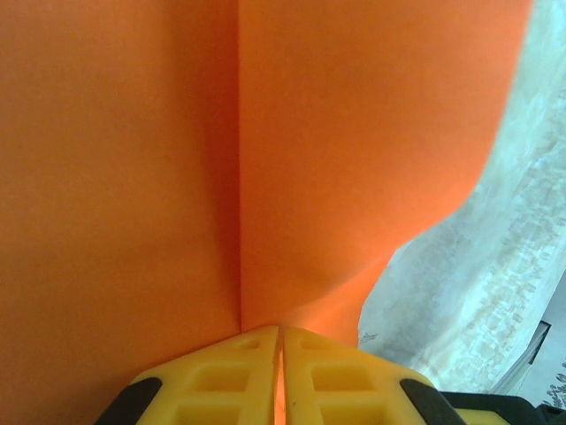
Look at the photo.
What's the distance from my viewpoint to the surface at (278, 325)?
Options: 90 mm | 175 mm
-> 90 mm
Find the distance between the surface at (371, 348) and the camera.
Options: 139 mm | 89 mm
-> 139 mm
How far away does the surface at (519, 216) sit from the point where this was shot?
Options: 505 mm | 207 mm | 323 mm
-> 207 mm
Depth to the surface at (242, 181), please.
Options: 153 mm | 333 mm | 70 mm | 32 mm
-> 70 mm
